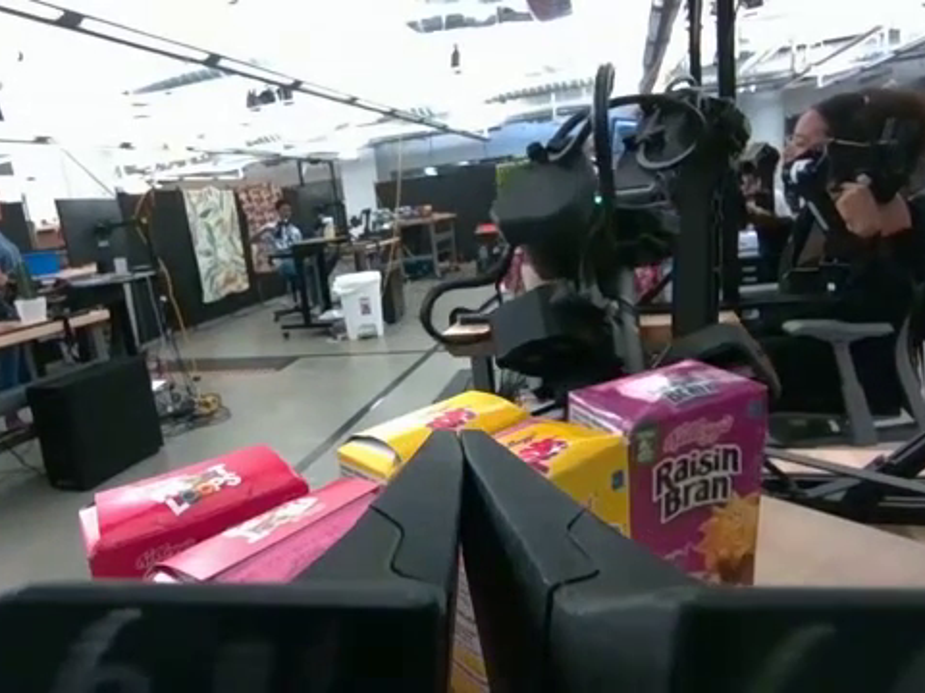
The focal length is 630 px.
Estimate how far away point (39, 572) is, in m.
2.357
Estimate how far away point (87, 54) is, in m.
5.007
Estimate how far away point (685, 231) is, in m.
0.394
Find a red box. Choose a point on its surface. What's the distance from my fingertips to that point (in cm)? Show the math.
Where the fingertips would meet: pixel (464, 460), depth ≈ 11.0 cm
Red box: pixel (147, 518), depth ≈ 20.3 cm
Ahead = object depth − fingertip depth = 20.3 − 11.0 = 9.3 cm
Right of the fingertips ≈ -9.5 cm
Down from the fingertips ≈ 3.5 cm
Total distance = √(ahead² + right² + down²) = √(9.3² + (-9.5)² + 3.5²) = 13.7 cm
